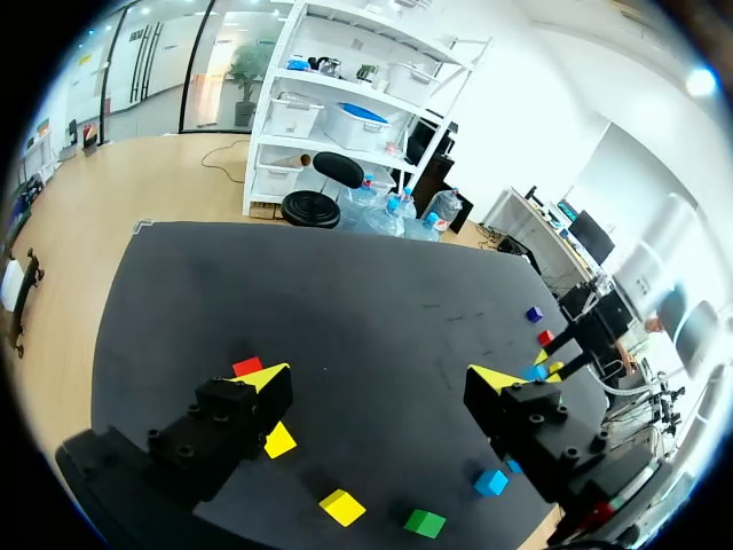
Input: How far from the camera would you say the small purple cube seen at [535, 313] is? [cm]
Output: About 53.0 centimeters.
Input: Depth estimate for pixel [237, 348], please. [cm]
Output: About 24.3 centimeters.
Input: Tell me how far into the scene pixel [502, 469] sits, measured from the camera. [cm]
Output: About 24.9 centimeters.
